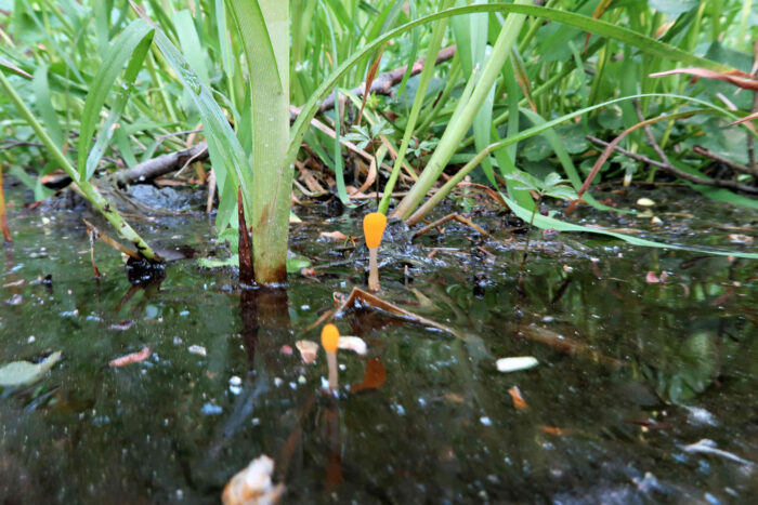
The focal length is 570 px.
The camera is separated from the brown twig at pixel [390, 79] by 396 mm.
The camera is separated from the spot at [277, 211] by 178 mm.
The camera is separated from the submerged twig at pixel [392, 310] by 170 mm.
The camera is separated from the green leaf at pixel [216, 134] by 177 mm.
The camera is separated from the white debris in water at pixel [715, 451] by 114 mm.
